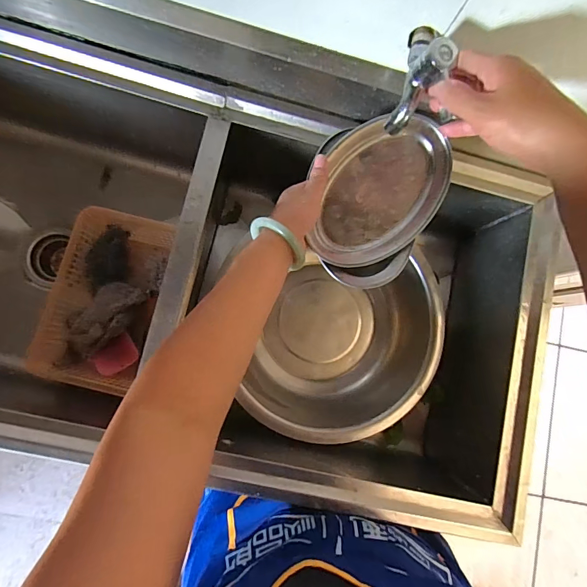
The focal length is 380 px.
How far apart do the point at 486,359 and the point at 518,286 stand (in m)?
0.124

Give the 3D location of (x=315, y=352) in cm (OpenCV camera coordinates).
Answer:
(4.0, 10.9, 69.9)

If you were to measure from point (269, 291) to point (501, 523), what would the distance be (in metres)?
0.430

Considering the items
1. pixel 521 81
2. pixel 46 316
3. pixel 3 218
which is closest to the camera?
pixel 521 81

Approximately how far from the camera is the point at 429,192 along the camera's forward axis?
490 millimetres

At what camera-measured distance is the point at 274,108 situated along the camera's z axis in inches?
20.09

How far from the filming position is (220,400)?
0.341 m

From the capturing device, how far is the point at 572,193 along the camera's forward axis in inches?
11.48

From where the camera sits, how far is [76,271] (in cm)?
61.5

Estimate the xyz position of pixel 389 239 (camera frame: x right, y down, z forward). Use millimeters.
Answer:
(125, -70, 496)

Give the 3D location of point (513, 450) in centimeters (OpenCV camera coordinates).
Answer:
(29.1, 20.9, 50.5)

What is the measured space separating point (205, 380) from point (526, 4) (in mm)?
428

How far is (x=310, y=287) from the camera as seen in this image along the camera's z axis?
71.3cm

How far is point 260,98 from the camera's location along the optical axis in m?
0.506

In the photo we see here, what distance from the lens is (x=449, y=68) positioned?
0.353m

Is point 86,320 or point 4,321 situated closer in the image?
point 86,320

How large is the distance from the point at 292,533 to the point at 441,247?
1.878 feet

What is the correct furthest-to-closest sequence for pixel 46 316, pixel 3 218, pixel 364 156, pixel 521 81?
1. pixel 3 218
2. pixel 46 316
3. pixel 364 156
4. pixel 521 81

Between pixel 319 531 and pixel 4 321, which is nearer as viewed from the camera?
pixel 319 531

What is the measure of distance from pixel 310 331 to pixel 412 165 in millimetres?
341

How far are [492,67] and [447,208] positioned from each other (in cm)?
44.2

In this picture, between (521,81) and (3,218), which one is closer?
(521,81)

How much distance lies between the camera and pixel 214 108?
50.9 centimetres
